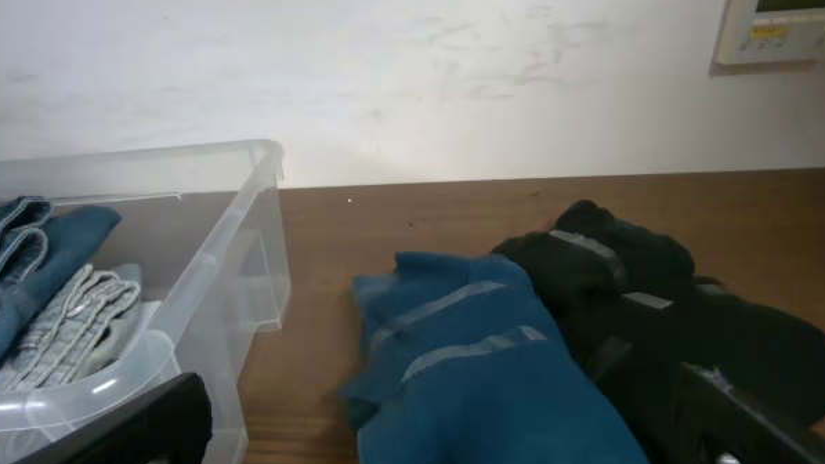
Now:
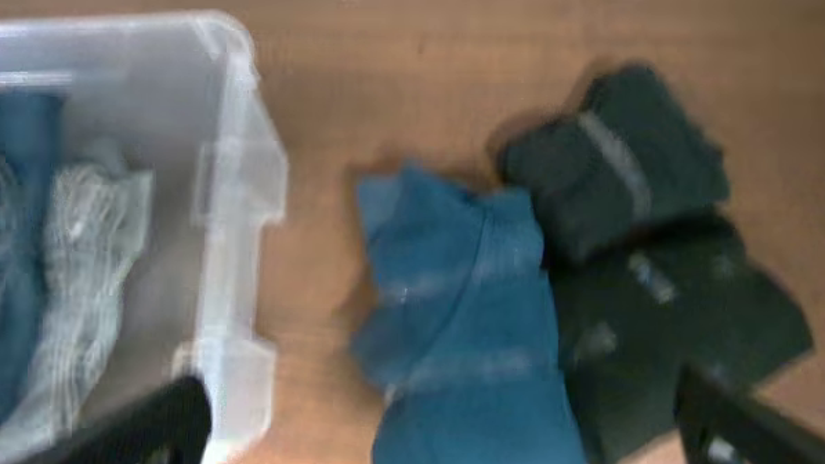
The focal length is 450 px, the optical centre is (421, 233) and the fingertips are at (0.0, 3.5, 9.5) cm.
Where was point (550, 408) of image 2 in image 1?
[568, 371]
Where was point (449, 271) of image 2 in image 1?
[443, 296]
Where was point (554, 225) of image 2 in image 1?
[542, 282]
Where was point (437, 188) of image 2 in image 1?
[431, 256]
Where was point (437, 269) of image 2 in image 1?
[431, 298]
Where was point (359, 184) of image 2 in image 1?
[358, 281]
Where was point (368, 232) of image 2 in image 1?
[366, 304]
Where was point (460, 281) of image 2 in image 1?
[454, 299]
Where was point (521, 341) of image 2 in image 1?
[520, 324]
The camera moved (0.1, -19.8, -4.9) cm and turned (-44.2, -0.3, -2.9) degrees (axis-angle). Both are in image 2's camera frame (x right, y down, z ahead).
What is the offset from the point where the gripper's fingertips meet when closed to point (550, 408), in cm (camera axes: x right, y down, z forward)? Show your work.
Match in image 1: (568, 371)
Lens distortion: small
With the camera's turn undone = (568, 371) rotated by (44.2, 0.3, 2.9) degrees = (583, 11)
Disparity in y = 11 - 408 = -397 px
Pixels from centre = 11 - 233 = -222 px
Depth = (focal length · move down - pixels from centre · move ahead) / disparity = (450 · (-19.8) - (-222) · (-4.9)) / (-397) = (-8910 - 1087.8) / (-397) = -9997.8 / (-397) = 25.2 cm
Right of the camera = (x - centre x) · depth / focal length = (550 - 421) · 25.2 / 450 = 7.2 cm
Down from the camera = (y - centre y) · depth / focal length = (408 - 233) · 25.2 / 450 = 9.8 cm
Offset = (right, down, depth) - fingertips = (7.2, 9.8, 25.2) - (0.0, 3.5, 9.5) = (7.2, 6.3, 15.7) cm
Between the fingers? no
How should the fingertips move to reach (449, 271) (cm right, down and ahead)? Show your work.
Match in image 1: (443, 296)
Lens distortion: small
With the camera's turn undone = (443, 296) rotated by (44.2, 0.3, 2.9) degrees = (457, -95)
Disparity in y = -95 - 271 = -366 px
Pixels from centre = -95 - 233 = -328 px
Depth = (focal length · move down - pixels from centre · move ahead) / disparity = (450 · (-19.8) - (-328) · (-4.9)) / (-366) = (-8910 - 1607.2) / (-366) = -10517.2 / (-366) = 28.7 cm
Right of the camera = (x - centre x) · depth / focal length = (449 - 421) · 28.7 / 450 = 1.8 cm
Down from the camera = (y - centre y) · depth / focal length = (271 - 233) · 28.7 / 450 = 2.4 cm
Offset = (right, down, depth) - fingertips = (1.8, 2.4, 28.7) - (0.0, 3.5, 9.5) = (1.8, -1.1, 19.2) cm
Between the fingers? no
